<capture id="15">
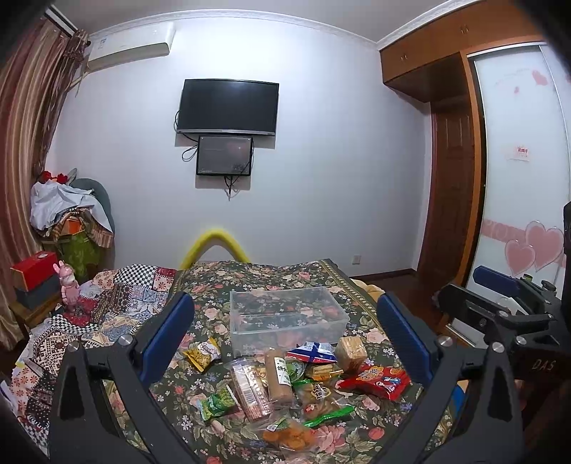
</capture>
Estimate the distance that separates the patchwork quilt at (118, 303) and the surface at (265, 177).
I get 1.30m.
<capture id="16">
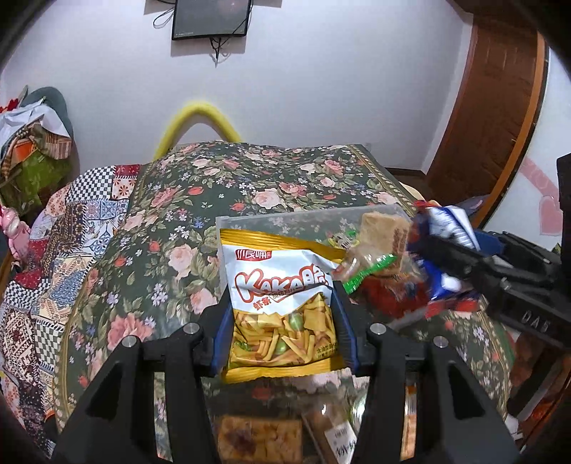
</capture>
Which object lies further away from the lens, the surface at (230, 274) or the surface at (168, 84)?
The surface at (168, 84) sits farther back.
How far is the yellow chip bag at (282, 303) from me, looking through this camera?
That's 0.10m.
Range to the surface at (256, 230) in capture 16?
Around 0.24m.
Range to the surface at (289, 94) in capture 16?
It's about 1.17m away.
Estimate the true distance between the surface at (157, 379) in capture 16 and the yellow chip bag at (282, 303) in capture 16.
Just about 0.17m.
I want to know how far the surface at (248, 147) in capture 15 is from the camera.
It's 1.47m away.
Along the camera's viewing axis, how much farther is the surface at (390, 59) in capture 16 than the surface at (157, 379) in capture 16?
0.93m farther.
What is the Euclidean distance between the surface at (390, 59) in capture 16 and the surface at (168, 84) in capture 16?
They're about 1.48m apart.
